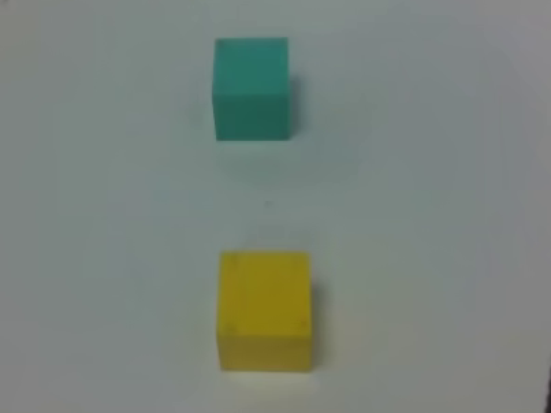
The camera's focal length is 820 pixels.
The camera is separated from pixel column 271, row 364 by 36 cm.
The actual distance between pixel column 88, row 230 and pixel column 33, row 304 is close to 5 cm.
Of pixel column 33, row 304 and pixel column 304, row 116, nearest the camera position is pixel column 33, row 304.
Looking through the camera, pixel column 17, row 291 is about 39 cm away.
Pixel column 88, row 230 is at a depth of 41 cm.
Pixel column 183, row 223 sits 41 cm from the camera.
